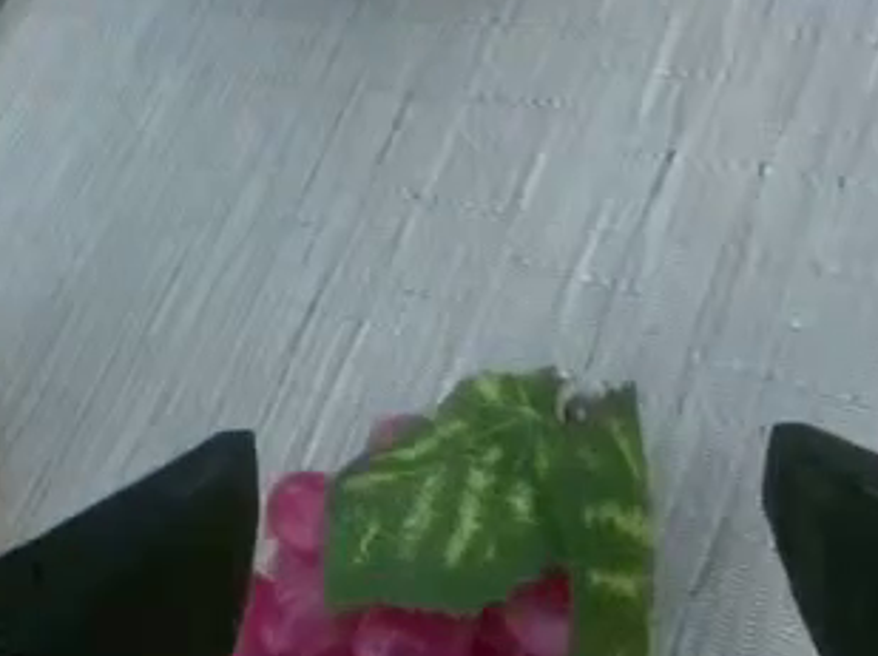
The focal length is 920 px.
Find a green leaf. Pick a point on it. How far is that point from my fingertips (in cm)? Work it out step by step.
Where the fingertips would meet: at (509, 471), depth ≈ 11.0 cm
Green leaf: at (444, 600), depth ≈ 14.5 cm
Forward = object depth - fingertip depth = 14.5 - 11.0 = 3.5 cm
Right of the fingertips ≈ -0.7 cm
Down from the fingertips ≈ 2.7 cm
Straight-line distance = √(forward² + right² + down²) = √(3.5² + (-0.7)² + 2.7²) = 4.5 cm
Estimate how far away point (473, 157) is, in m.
0.237
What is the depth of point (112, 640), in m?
0.069
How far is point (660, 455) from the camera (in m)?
0.185
